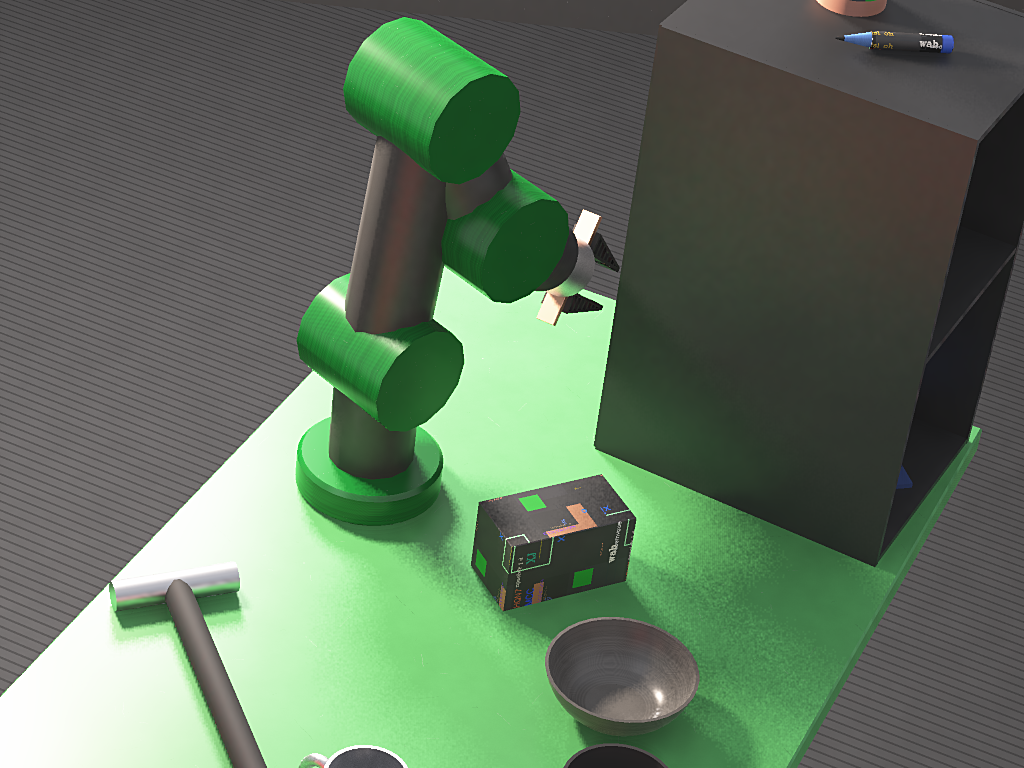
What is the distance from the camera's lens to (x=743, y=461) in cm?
254.1

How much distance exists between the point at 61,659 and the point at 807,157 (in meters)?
0.764

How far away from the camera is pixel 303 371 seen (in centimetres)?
417.1

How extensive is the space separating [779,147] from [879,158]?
3.64 inches

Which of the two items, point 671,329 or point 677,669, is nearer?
point 677,669

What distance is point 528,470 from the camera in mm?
2586

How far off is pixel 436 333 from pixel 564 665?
31.3 cm

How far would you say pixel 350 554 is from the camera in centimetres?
246.0

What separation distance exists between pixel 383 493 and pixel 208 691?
11.60 inches

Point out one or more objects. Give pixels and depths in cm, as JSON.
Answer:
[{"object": "bowl", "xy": [621, 675], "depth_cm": 236.0}, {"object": "box", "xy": [552, 542], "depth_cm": 239.5}]

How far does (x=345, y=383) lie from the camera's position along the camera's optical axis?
95.51 inches

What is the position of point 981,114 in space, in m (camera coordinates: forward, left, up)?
(2.290, -0.392, 0.225)

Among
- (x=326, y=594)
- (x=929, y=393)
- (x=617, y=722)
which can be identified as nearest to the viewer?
(x=617, y=722)

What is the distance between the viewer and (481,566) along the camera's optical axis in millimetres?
2443

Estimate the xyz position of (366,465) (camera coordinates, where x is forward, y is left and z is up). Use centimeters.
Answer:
(248.6, 13.2, -7.4)

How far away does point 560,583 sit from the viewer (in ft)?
7.977

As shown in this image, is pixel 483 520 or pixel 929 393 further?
pixel 929 393

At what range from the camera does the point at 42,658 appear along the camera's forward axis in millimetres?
2309
